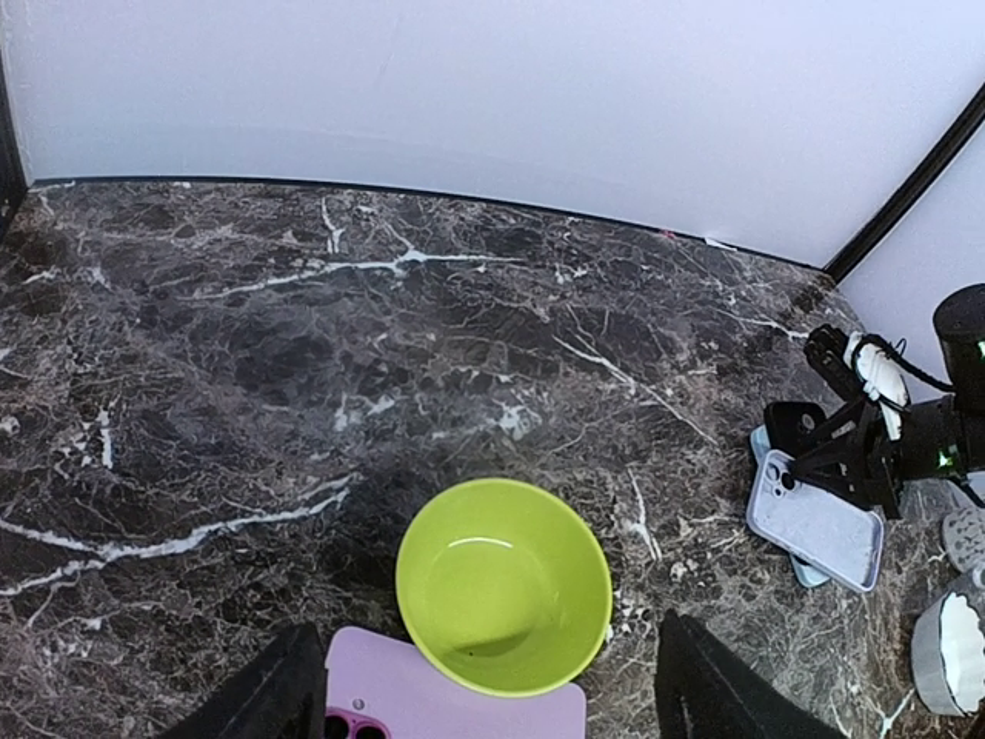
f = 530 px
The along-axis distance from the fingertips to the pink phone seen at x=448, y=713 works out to 7 cm.
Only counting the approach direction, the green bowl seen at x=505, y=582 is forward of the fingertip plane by 15 cm.
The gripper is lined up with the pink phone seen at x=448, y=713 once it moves 2 cm left and 16 cm down.
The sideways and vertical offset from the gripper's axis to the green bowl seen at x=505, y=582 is 1 cm right and 13 cm down.
